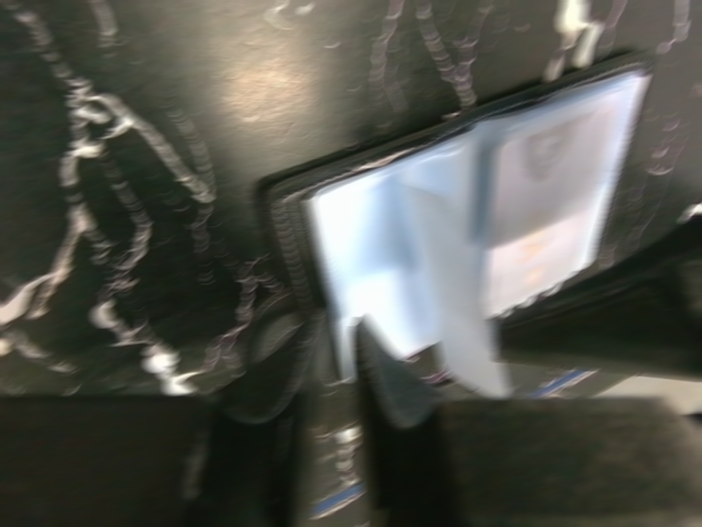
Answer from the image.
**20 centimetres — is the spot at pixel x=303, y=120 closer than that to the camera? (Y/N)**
Y.

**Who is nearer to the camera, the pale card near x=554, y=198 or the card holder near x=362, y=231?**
The card holder.

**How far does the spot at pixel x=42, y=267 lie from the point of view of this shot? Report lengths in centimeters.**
11.3 centimetres.

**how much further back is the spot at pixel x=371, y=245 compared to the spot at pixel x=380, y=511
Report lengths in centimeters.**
7.6 centimetres.

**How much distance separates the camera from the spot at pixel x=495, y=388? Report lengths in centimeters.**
15.3 centimetres.

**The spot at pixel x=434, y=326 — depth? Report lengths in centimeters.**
17.5 centimetres.

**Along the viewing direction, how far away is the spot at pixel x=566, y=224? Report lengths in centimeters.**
18.7 centimetres.

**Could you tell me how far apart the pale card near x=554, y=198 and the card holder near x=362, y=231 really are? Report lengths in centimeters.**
8.5 centimetres.

